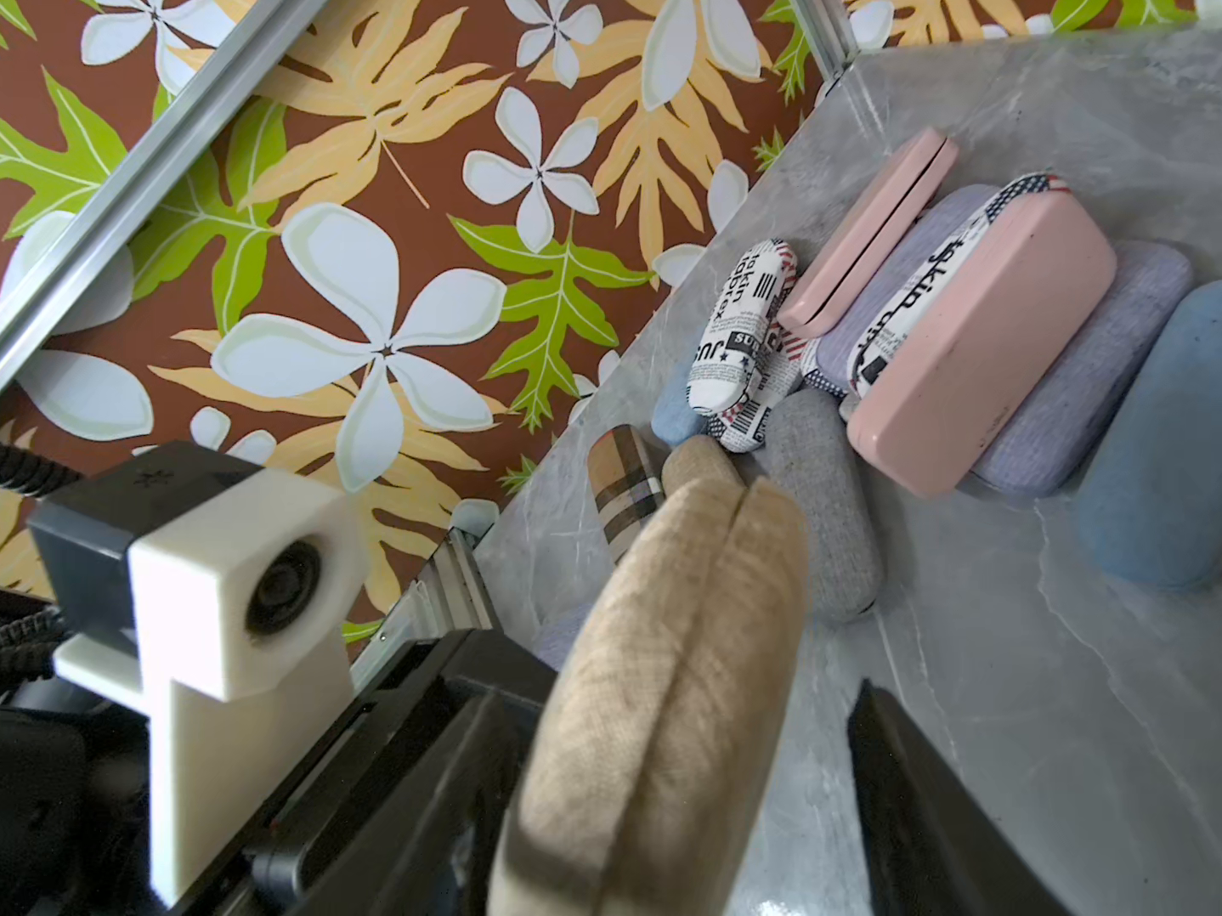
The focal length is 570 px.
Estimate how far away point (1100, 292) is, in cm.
31.8
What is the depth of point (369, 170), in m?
0.517
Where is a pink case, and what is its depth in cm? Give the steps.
Location: (987, 340)
Edges: (935, 301), (1038, 380)
Size in pixels = √((1038 − 935)² + (380 − 301)²) = 130 px
Physical size ≈ 7.4 cm
Distance = focal length × physical size / size in pixels = 570 × 7.4 / 130 = 32.4 cm
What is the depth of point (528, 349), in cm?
66.1
